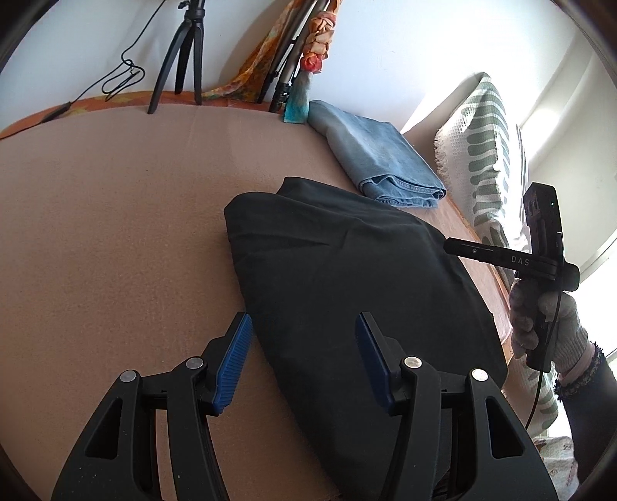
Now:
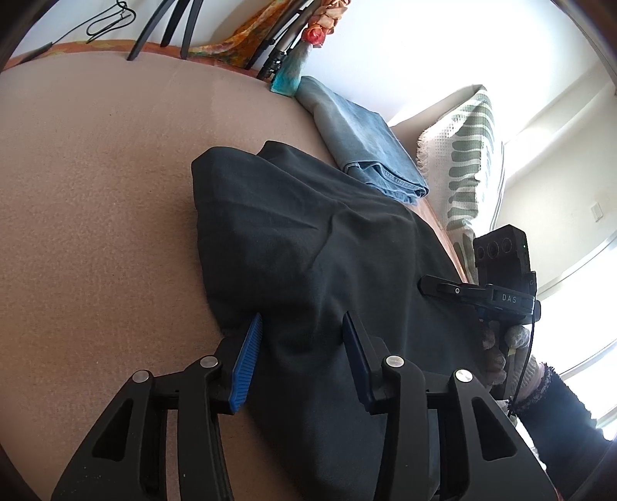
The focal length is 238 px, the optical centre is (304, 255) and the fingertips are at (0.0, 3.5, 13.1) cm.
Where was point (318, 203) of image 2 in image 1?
[333, 221]
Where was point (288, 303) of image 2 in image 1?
[306, 310]
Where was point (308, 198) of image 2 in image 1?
[323, 219]
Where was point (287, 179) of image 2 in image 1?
[303, 207]
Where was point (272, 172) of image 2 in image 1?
[289, 204]
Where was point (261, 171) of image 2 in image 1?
[280, 205]
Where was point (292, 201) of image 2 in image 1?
[308, 225]
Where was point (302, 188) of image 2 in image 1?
[318, 212]
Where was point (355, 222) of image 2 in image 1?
[369, 233]
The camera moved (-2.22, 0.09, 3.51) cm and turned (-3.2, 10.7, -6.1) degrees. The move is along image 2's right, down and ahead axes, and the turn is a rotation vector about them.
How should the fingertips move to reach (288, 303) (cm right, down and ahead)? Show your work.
Same point in image 1: (306, 310)
Lens distortion: small
Without the rotation = (306, 310) rotated by (3.2, -10.7, 6.1) degrees = (256, 295)
Shift in x = 256 - 288 = -32 px
Pixels from centre = 256 - 304 = -48 px
Depth = (focal length * move right - pixels from centre * move ahead) / shift = (238 * (-2.22) - (-48) * 3.51) / (-32) = (-528.36 - (-168.48)) / (-32) = -359.88 / (-32) = 11.2 cm
Right of the camera = (x - centre x) * depth / focal length = (288 - 304) * 11.2 / 238 = -0.8 cm
Down from the camera = (y - centre y) * depth / focal length = (303 - 255) * 11.2 / 238 = 2.3 cm
Offset = (right, down, depth) - fingertips = (-0.8, 2.3, 11.2) - (0.0, 3.5, 13.1) = (-0.8, -1.2, -1.9) cm
Would closing now pinch that exact spot? maybe
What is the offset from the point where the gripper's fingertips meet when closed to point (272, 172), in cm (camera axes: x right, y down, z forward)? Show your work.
Same point in image 1: (289, 204)
Lens distortion: small
Without the rotation = (289, 204) rotated by (3.2, -10.7, 6.1) degrees = (249, 184)
Shift in x = 249 - 272 = -23 px
Pixels from centre = 249 - 304 = -55 px
Depth = (focal length * move right - pixels from centre * move ahead) / shift = (238 * (-2.22) - (-55) * 3.51) / (-23) = (-528.36 - (-193.05)) / (-23) = -335.31 / (-23) = 14.6 cm
Right of the camera ≈ -2.1 cm
Down from the camera ≈ -5.4 cm
Offset = (right, down, depth) - fingertips = (-2.1, -5.4, 14.6) - (0.0, 3.5, 13.1) = (-2.1, -8.9, 1.5) cm
Would closing now pinch that exact spot? no
